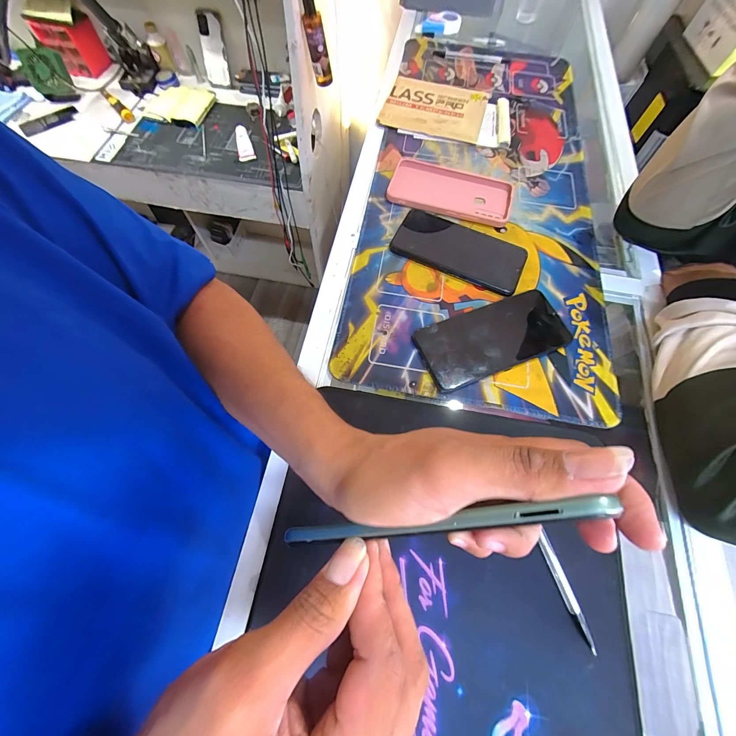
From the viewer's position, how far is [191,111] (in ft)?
2.899

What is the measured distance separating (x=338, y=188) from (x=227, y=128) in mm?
346

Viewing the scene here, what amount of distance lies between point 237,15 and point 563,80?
2.678 feet

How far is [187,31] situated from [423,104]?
0.834 meters

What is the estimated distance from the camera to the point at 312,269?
1076mm

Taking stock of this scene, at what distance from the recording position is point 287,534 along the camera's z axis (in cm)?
18.0

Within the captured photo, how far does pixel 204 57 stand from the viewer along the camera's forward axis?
882 mm

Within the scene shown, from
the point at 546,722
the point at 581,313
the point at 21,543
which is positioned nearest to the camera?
the point at 21,543

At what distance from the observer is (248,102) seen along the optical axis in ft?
2.938

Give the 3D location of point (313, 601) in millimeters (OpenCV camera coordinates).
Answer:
(-23, 101, 136)

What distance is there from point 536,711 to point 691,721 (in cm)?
136.7

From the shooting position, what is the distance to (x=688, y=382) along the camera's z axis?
0.947 ft

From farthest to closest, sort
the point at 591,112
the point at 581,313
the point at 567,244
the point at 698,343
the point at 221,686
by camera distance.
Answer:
the point at 591,112 → the point at 567,244 → the point at 581,313 → the point at 698,343 → the point at 221,686

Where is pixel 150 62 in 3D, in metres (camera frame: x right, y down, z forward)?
(-0.613, -0.861, 0.892)

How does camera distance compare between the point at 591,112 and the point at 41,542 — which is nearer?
the point at 41,542

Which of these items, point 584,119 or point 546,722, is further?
point 584,119

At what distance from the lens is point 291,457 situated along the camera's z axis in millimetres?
200

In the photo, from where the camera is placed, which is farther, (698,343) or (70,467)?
(698,343)

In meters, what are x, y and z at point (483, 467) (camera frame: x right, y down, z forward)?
(0.048, 0.041, 0.131)

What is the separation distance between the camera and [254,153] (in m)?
0.841

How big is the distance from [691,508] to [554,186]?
412 mm

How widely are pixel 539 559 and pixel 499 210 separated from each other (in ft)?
1.298

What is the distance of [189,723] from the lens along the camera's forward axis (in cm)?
10.6
